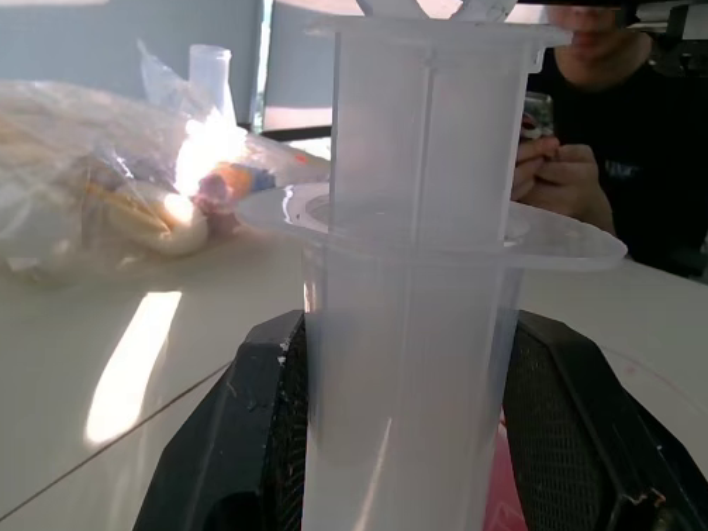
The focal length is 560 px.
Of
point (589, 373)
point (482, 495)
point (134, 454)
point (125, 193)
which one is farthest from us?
point (125, 193)

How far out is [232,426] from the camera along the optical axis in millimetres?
65

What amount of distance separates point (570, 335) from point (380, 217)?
0.110 feet

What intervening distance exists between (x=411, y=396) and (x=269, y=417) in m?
0.031

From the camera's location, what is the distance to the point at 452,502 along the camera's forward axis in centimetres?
9.7

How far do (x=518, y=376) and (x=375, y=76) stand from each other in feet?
0.169

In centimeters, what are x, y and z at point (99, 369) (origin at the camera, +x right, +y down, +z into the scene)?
(-15.6, 6.4, 33.4)

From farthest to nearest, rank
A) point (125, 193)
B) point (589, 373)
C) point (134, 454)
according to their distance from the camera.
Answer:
point (125, 193), point (134, 454), point (589, 373)

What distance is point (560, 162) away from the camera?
659mm

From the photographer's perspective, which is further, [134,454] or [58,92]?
[58,92]

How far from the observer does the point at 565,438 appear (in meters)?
0.069

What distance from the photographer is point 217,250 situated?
48.9 cm

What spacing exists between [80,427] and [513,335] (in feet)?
0.908

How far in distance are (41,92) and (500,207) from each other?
1.840 feet

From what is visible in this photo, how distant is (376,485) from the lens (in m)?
0.094

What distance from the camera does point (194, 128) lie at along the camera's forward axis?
0.499 metres

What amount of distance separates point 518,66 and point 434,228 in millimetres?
26

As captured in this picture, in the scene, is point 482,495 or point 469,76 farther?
point 482,495

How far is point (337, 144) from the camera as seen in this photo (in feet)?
0.285

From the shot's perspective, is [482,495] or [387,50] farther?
[482,495]

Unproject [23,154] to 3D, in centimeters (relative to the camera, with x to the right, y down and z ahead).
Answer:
(-25.9, -8.7, 43.1)

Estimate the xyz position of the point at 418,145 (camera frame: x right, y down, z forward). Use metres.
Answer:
(0.009, -0.017, 0.082)

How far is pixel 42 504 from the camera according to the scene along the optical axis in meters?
0.247
